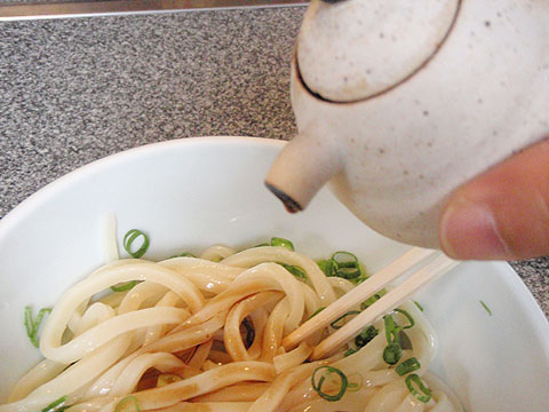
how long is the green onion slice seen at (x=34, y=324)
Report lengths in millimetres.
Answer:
16
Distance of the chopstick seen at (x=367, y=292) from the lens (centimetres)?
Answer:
35.5
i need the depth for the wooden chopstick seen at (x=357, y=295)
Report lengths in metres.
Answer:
0.357
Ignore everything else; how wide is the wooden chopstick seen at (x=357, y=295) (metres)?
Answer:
0.006
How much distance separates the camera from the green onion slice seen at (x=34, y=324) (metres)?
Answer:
0.370
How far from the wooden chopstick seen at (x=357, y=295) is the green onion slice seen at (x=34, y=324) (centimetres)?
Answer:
13.6
